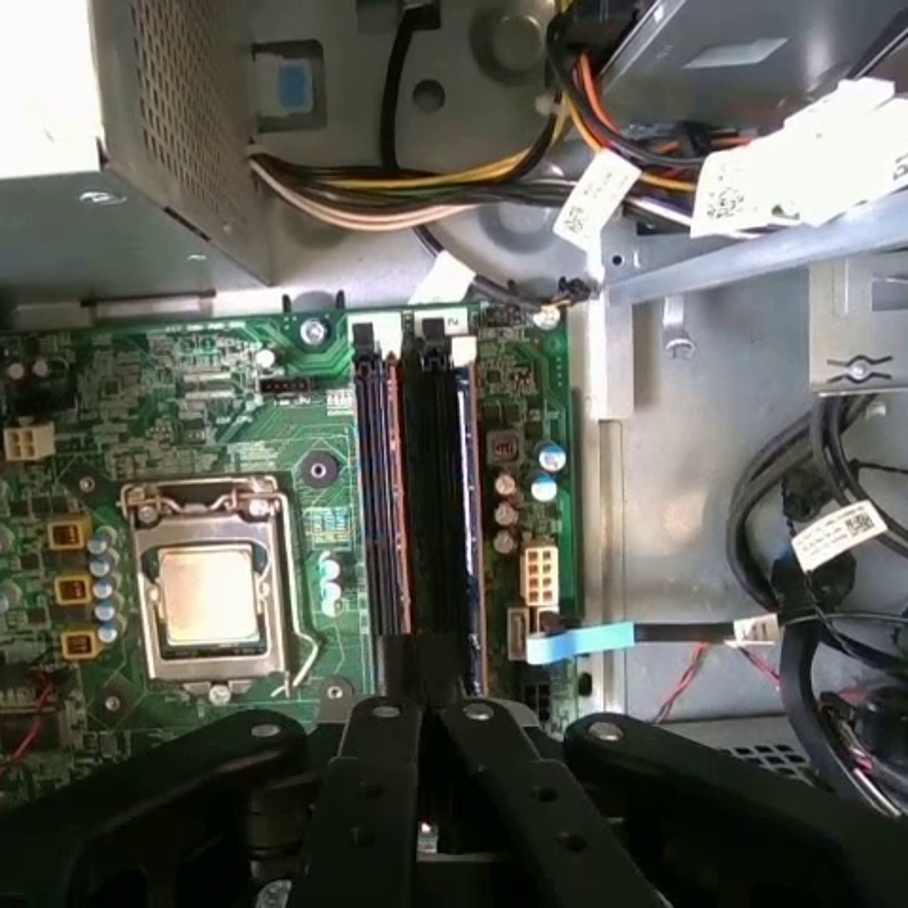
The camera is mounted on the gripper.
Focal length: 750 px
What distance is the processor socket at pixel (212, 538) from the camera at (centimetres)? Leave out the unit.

23.7

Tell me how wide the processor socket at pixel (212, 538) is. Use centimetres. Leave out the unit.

4.8

